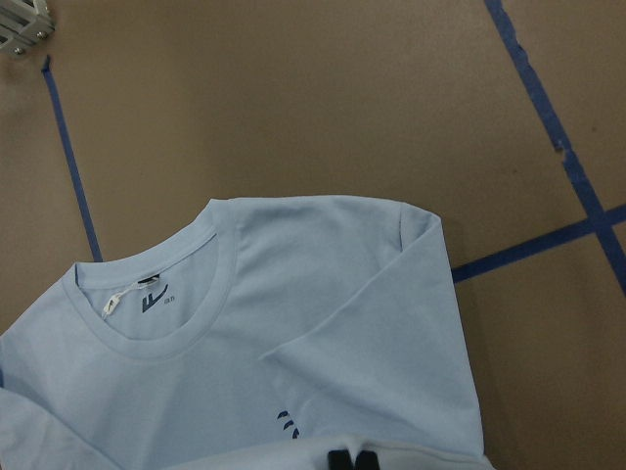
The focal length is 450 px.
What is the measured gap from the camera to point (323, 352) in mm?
348

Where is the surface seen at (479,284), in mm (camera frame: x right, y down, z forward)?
(116, 36, 316)

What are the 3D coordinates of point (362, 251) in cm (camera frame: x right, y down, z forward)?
(3.7, 1.3, 34.5)

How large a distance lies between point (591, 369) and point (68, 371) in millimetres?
438

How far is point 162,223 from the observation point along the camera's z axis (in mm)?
409

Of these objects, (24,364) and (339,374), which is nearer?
(339,374)

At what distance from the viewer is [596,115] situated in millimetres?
298

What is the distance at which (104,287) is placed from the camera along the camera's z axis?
1.396ft

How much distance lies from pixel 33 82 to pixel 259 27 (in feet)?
0.873

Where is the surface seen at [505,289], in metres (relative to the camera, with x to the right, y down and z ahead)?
(0.131, 0.038, 0.310)

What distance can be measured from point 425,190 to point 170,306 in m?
0.239

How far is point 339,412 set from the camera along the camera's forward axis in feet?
1.120

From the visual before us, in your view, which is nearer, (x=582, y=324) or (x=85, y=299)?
(x=582, y=324)

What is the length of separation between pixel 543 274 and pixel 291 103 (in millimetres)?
229

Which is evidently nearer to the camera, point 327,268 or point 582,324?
point 582,324

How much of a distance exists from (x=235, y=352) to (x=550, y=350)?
235mm

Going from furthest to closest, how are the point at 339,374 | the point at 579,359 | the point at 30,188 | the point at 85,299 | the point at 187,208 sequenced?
the point at 30,188, the point at 85,299, the point at 187,208, the point at 339,374, the point at 579,359

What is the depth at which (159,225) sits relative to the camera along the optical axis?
41.0 centimetres

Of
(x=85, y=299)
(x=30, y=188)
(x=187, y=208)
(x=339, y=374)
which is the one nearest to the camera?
(x=339, y=374)

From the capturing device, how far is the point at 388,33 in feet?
1.146

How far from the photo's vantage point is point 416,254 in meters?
0.322

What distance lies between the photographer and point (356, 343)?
340mm

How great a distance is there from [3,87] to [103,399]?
13.92 inches
